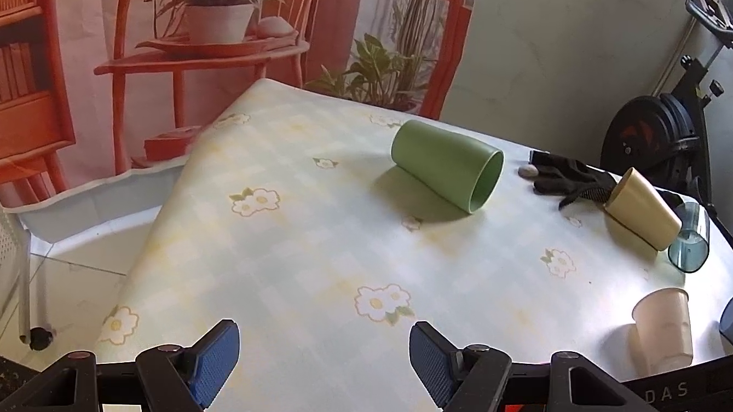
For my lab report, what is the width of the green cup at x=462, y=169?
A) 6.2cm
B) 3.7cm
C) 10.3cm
A) 6.2cm
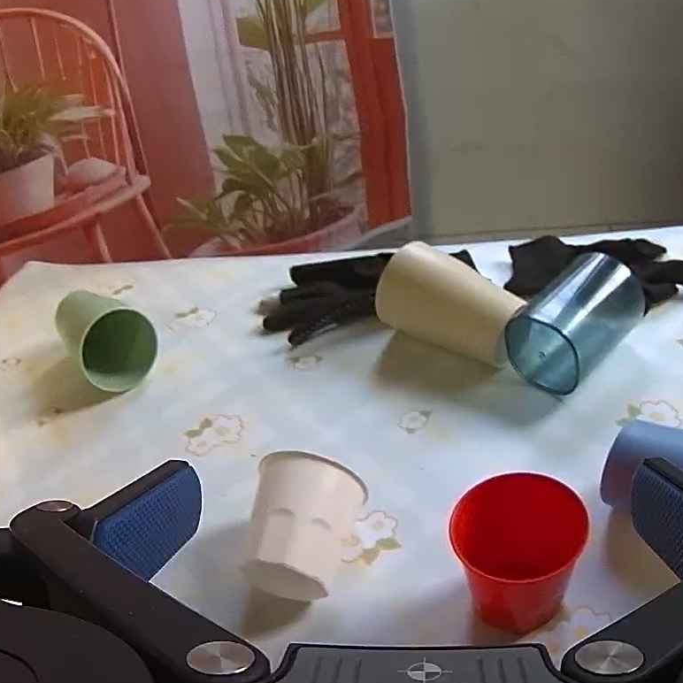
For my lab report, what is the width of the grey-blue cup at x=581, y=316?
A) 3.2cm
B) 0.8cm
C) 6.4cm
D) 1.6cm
C) 6.4cm
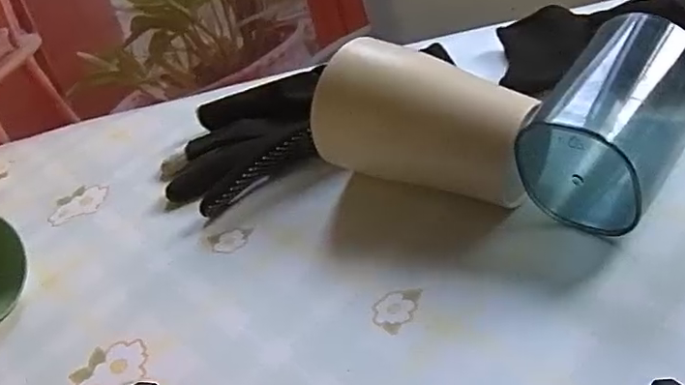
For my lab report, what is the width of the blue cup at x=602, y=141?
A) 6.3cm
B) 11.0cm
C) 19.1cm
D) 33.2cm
A) 6.3cm
